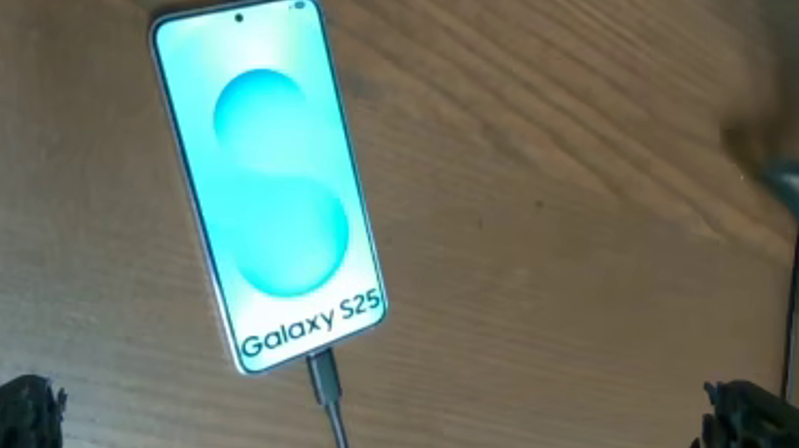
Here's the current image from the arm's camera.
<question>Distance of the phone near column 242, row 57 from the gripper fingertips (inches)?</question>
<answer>8.0 inches.</answer>
